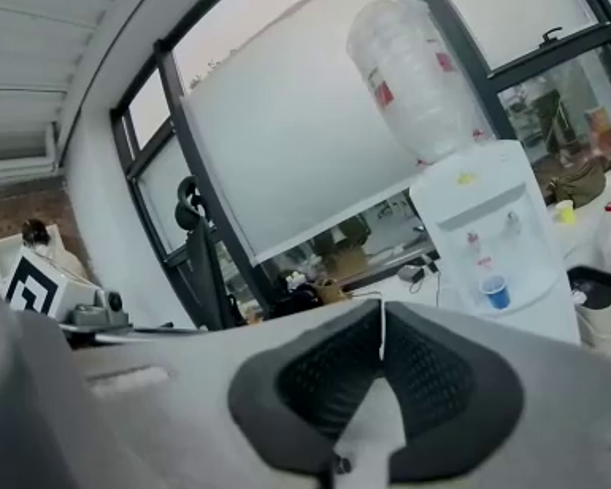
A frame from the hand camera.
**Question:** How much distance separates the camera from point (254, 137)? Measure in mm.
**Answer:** 1401 millimetres

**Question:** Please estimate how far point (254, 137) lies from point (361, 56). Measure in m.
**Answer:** 1.003 metres

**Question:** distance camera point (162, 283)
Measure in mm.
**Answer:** 2146 millimetres

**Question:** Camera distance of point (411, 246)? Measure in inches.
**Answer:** 51.9 inches

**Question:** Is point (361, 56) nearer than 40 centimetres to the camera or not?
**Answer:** no

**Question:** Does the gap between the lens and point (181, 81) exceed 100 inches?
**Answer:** no

